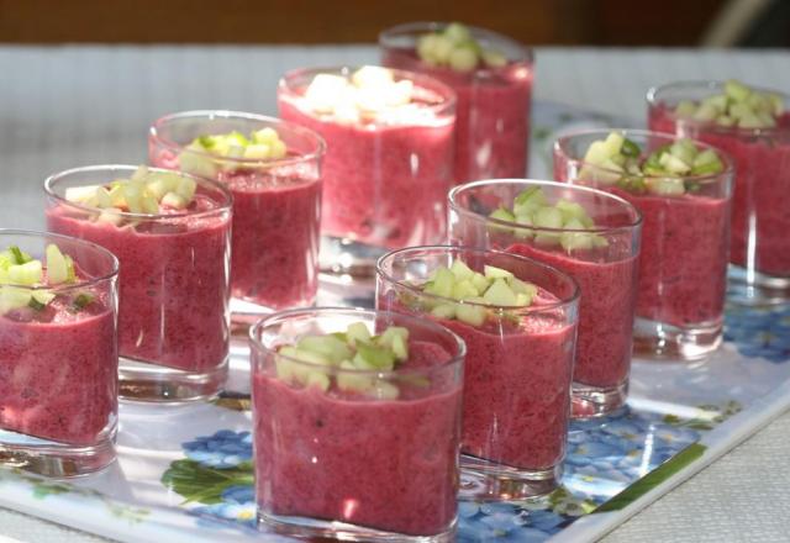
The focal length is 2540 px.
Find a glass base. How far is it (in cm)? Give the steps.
Pixel: (168, 383)
Opposite edges: (119, 381), (224, 384)
Size in pixels = √((224 − 119)² + (384 − 381)²) = 105 px
Real size ≈ 3.4 cm
Distance from the camera = focal length × real size / size in pixels = 2540 × 3.4 / 105 = 82.2 cm
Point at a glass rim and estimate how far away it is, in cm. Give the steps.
Pixel: (362, 314)
Opposite edges: (251, 328), (465, 351)
Size in pixels = √((465 − 251)² + (351 − 328)²) = 215 px
Real size ≈ 6.1 cm
Distance from the camera = focal length × real size / size in pixels = 2540 × 6.1 / 215 = 72.1 cm
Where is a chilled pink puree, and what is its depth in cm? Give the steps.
Pixel: (359, 453)
Opposite edges: (256, 446), (456, 460)
Size in pixels = √((456 − 256)² + (460 − 446)²) = 200 px
Real size ≈ 5.5 cm
Distance from the camera = focal length × real size / size in pixels = 2540 × 5.5 / 200 = 69.8 cm
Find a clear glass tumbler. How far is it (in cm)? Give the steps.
Pixel: (500, 364)
Opposite edges: (456, 248), (547, 493)
Size in pixels = √((547 − 456)² + (493 − 248)²) = 261 px
Real size ≈ 7.7 cm
Distance from the camera = focal length × real size / size in pixels = 2540 × 7.7 / 261 = 74.9 cm
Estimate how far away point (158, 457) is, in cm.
76.6
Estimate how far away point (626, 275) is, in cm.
82.2
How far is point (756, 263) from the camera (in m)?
0.97
